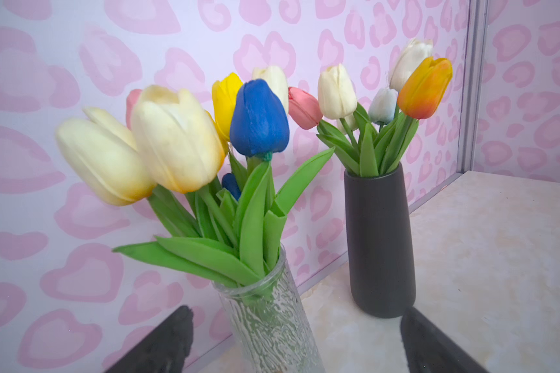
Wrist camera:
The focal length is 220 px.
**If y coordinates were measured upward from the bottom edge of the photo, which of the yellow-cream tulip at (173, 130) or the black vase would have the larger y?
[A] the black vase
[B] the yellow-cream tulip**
B

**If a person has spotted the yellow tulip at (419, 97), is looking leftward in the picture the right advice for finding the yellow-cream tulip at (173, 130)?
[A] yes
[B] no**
A

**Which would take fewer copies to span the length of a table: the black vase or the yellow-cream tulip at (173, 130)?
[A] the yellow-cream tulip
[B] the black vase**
B

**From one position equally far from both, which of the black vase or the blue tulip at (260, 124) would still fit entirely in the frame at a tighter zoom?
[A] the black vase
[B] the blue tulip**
B

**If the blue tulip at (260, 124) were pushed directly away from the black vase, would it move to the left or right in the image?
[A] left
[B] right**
A

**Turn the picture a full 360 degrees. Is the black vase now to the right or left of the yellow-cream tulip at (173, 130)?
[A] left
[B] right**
B

